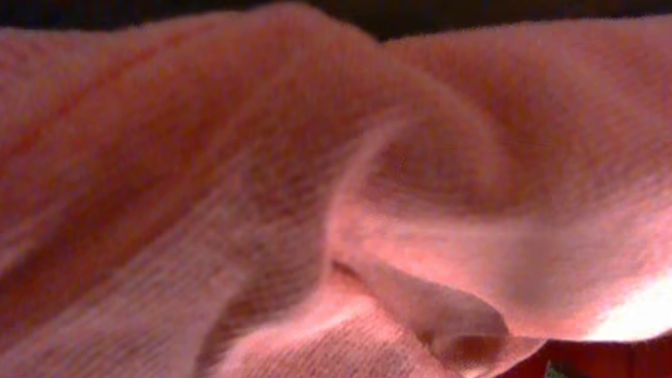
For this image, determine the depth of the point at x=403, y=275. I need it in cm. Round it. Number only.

5

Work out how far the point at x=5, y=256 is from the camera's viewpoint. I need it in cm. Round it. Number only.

3

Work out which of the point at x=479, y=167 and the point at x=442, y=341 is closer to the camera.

point at x=479, y=167

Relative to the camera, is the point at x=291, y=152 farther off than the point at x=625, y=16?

No

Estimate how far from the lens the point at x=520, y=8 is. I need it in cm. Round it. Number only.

7

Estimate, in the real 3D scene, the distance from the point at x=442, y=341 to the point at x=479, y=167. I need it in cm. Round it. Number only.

5

